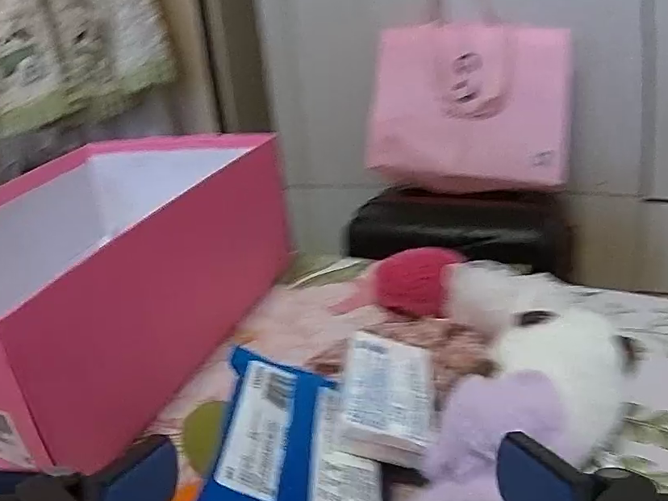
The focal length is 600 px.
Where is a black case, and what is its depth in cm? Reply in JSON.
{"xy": [459, 225], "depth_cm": 89.9}
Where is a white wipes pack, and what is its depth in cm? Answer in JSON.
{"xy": [386, 398], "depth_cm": 26.6}
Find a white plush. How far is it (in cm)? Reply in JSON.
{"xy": [560, 366], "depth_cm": 23.9}
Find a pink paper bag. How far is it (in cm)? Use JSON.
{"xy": [471, 108], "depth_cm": 88.7}
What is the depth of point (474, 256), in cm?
89.2
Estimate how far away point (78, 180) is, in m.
0.52
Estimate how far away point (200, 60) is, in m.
1.25
